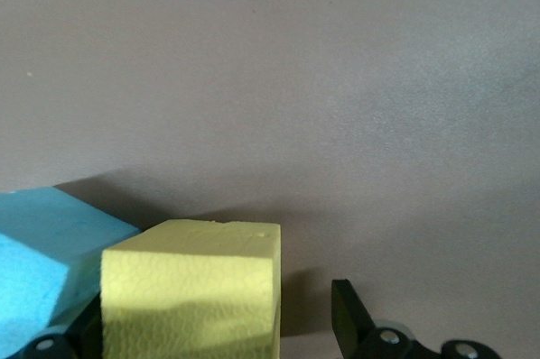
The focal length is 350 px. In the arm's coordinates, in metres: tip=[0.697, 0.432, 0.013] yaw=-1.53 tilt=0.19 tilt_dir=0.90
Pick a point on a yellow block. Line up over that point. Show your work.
Yellow block: pixel (191, 287)
Spot straight below the gripper: (230, 285)
Offset right in the image: about -0.003 m
Offset up in the image: about 0.016 m
Image right, in the arm's axes = (cos(yaw), sin(yaw)) = (cos(-1.53), sin(-1.53)) = (0.041, -0.999)
Image up, in the arm's axes = (-sin(yaw), cos(yaw)) = (0.999, 0.041)
Move = offset right * image right + offset up * image up = -0.003 * (0.041, -0.999) + 0.016 * (0.999, 0.041) = (0.016, 0.004) m
Target = tip + move = (0.697, 0.432) + (0.016, 0.004) = (0.713, 0.436) m
Distance to move = sqrt(0.016^2 + 0.004^2) = 0.016 m
Lined up before the move (within 0.02 m)? 0.016 < 0.02, so yes
